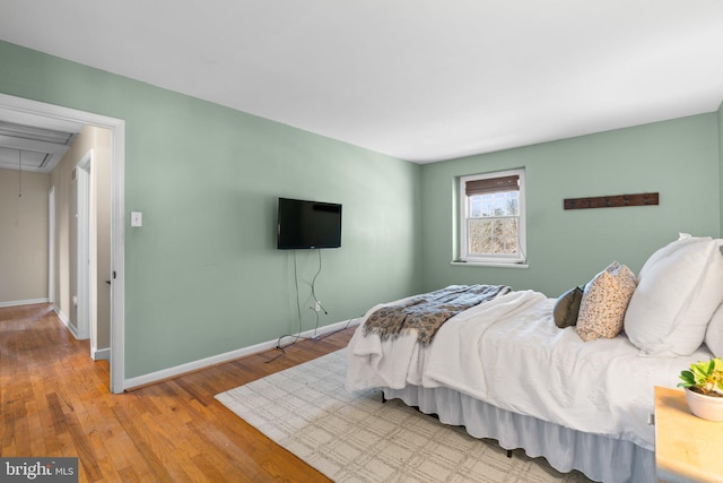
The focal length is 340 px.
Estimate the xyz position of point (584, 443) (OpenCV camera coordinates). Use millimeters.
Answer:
(1097, 994, 1677)

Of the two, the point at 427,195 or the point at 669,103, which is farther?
the point at 427,195

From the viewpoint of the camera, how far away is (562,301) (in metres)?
2.09

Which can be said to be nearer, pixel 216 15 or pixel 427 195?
pixel 216 15

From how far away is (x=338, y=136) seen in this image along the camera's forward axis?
4336 mm

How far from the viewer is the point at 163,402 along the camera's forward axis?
2.54 m

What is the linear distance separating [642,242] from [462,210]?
2.31 metres

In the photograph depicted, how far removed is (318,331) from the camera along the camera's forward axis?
420 centimetres

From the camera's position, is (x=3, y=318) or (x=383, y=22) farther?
(x=3, y=318)

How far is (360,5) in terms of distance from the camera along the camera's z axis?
1.92 m

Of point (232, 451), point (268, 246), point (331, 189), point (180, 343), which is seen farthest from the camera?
point (331, 189)

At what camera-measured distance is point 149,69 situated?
8.66 ft

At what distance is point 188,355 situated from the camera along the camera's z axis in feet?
10.2

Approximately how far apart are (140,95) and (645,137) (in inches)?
203

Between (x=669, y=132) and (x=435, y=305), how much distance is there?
3.47 meters

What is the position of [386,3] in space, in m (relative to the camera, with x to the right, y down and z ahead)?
(0.14, -1.33, 1.91)

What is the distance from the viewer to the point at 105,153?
3.43 meters

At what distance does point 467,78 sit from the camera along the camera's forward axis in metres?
2.80

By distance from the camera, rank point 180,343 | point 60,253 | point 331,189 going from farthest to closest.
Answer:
point 60,253
point 331,189
point 180,343

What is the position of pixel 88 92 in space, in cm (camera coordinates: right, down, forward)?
(-206, -113, 258)

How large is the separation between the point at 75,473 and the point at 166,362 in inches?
48.5

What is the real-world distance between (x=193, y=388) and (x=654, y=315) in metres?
3.09

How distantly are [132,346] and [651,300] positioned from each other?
3503mm
